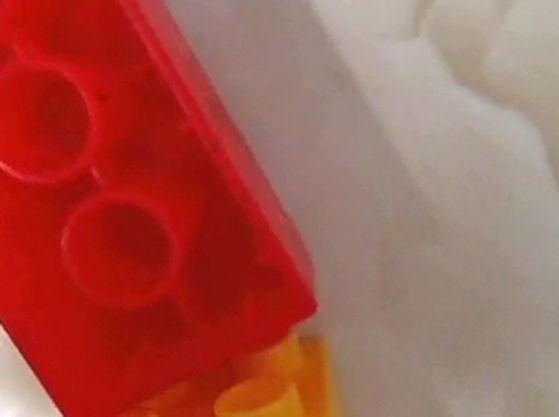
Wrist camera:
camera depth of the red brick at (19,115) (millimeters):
75
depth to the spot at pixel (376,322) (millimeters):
102
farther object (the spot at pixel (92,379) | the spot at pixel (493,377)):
spot at pixel (493,377)
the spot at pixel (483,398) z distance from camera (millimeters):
104
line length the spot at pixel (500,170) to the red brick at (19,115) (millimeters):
60
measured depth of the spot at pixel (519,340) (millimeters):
103
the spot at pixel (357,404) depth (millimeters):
105
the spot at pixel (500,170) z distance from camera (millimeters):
97
